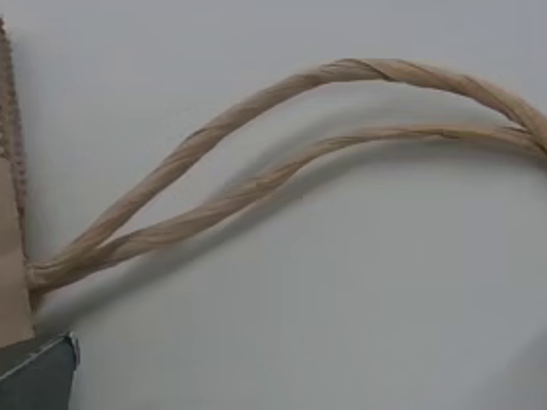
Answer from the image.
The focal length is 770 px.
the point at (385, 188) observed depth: 0.13 m.
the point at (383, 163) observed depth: 0.14 m.
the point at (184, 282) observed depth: 0.13 m.
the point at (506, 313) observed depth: 0.12 m.
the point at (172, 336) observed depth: 0.12 m.
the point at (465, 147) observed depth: 0.14 m.
